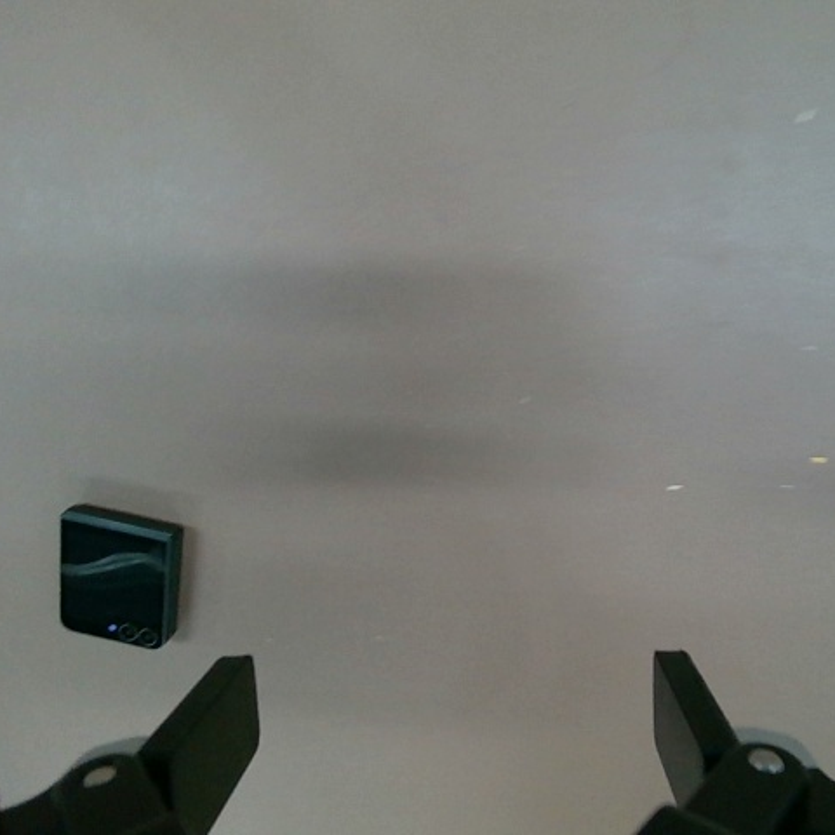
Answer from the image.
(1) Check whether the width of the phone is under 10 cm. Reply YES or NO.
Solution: YES.
